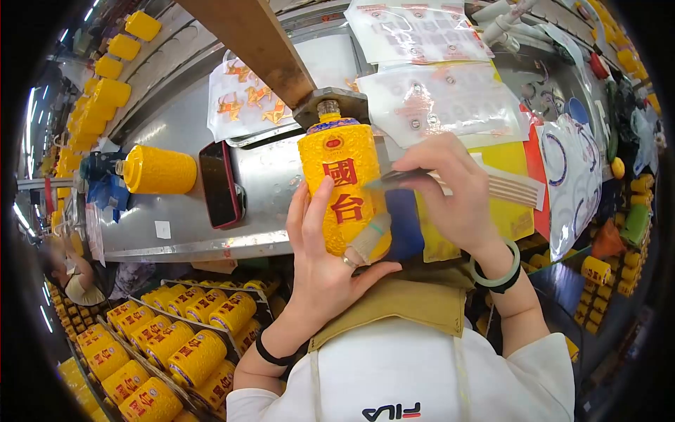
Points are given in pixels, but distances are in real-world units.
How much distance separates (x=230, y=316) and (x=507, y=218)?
2.209 ft

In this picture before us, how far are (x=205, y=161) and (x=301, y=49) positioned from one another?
0.47 m

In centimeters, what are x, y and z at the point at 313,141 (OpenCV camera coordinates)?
(-3.1, -6.2, 20.9)

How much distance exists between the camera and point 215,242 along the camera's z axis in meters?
0.39

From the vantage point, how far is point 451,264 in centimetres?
44.9

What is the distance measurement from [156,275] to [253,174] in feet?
5.76

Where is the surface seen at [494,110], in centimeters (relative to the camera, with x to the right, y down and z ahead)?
(27.5, -17.2, 29.9)

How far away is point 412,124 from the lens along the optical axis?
1.044 feet

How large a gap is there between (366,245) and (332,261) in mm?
37

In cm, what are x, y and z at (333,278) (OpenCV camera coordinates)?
(-1.1, 7.4, 20.6)

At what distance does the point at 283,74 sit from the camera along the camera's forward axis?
0.561ft

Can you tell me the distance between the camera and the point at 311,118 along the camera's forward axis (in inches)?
10.46

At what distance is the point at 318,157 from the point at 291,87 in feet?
0.27

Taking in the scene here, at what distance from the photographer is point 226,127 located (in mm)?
354

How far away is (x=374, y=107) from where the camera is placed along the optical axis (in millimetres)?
318

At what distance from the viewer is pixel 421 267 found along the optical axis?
0.40m

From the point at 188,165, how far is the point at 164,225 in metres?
0.20

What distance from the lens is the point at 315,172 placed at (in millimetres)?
218
